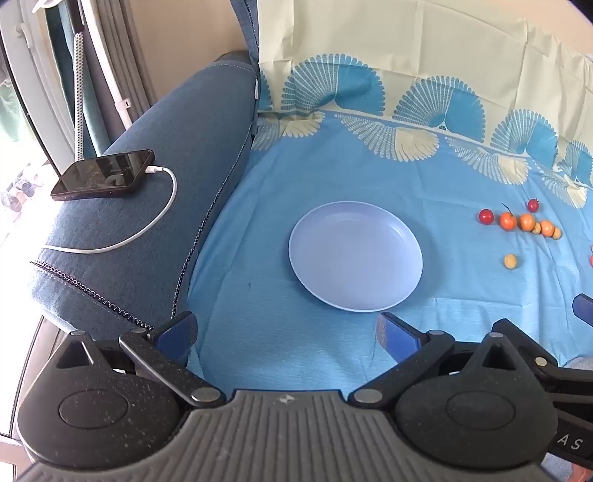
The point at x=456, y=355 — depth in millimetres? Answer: 79 mm
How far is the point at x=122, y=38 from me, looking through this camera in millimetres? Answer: 565 mm
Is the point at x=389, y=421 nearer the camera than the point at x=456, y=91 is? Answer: yes
